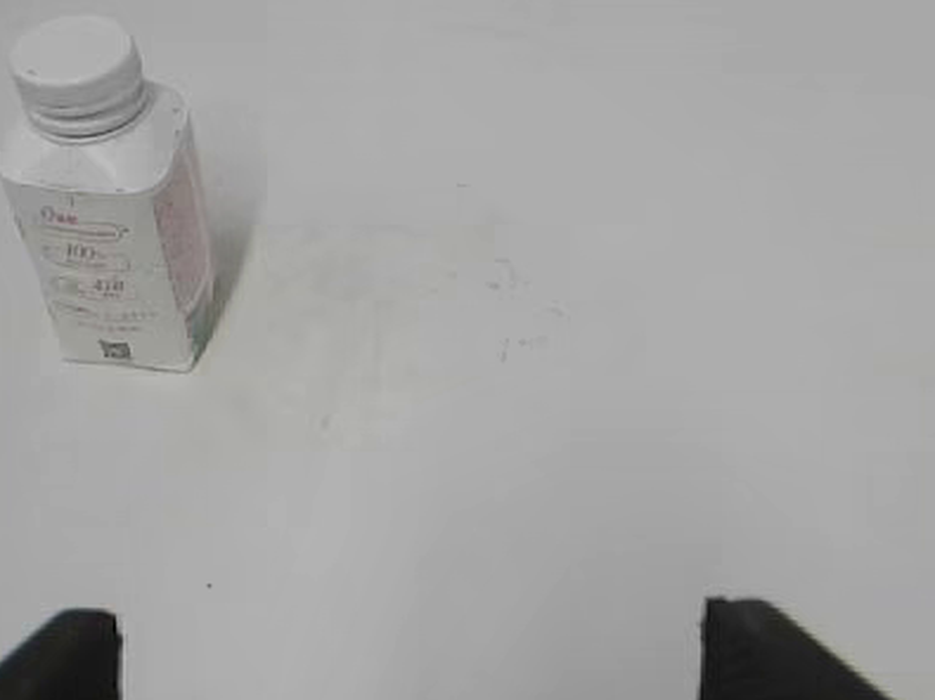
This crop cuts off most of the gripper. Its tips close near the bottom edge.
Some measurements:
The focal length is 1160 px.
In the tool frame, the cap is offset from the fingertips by 9.8 cm left, 3.2 cm up and 27.8 cm forward.
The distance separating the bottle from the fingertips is 29.4 cm.
